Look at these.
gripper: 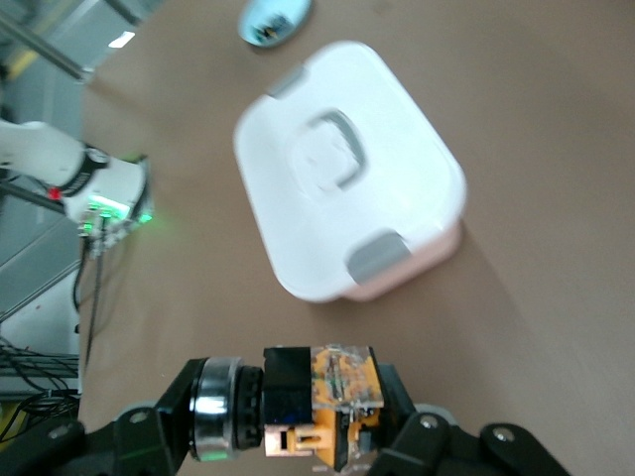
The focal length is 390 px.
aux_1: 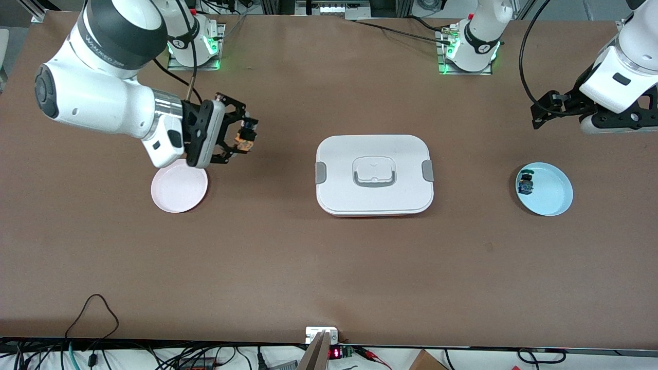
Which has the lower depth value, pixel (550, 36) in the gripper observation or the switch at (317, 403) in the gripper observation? the switch at (317, 403) in the gripper observation
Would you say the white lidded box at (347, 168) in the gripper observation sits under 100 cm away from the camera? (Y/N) Y
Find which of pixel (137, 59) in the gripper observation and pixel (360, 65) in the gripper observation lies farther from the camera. pixel (137, 59) in the gripper observation
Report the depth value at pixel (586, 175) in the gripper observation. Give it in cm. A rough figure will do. about 47 cm
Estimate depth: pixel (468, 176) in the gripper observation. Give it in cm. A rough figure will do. about 54 cm
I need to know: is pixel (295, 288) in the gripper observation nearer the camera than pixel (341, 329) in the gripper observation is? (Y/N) Y
